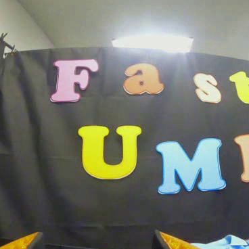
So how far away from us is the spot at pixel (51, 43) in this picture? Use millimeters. Approximately 2824 millimeters.
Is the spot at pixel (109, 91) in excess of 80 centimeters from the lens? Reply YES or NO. YES
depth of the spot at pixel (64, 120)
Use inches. I'd estimate 45.5 inches.
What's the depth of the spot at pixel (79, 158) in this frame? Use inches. It's 42.9 inches away.
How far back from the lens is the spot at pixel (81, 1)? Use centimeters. Estimated at 217.5 centimeters.
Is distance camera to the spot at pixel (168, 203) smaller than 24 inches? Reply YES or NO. NO
